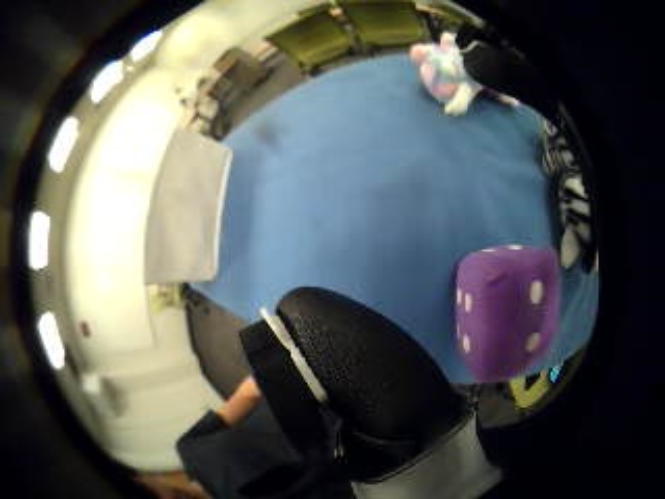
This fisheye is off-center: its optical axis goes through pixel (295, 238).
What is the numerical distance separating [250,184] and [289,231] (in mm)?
139

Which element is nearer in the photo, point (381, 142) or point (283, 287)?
point (381, 142)

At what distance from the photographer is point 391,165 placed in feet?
0.485

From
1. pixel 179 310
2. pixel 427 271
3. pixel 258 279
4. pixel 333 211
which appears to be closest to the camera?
pixel 427 271

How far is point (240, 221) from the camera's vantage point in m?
0.297

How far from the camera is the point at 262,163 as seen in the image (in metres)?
0.272

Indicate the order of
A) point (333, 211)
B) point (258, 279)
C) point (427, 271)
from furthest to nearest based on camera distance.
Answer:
point (258, 279), point (333, 211), point (427, 271)

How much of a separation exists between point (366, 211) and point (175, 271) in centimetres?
32.7

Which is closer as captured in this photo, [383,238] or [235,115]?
[383,238]

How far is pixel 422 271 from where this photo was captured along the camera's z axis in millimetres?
126

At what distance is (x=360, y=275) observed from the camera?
0.162m

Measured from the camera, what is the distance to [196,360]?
215.1 centimetres

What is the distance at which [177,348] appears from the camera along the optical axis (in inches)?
77.72

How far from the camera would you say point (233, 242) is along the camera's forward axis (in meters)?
0.304

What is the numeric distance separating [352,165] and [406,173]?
6.2 centimetres

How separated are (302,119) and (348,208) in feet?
0.582

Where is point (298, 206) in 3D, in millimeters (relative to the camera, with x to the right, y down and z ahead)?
(4, -43, 216)

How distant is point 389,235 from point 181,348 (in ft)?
11.004

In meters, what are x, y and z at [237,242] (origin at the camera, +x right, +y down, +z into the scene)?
(-0.109, 0.006, 0.295)

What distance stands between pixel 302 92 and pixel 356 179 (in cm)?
22.3

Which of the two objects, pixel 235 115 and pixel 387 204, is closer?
pixel 387 204

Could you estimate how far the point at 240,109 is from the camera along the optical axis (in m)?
2.100

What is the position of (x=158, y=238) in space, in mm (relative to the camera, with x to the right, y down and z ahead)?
(-248, -1, 236)
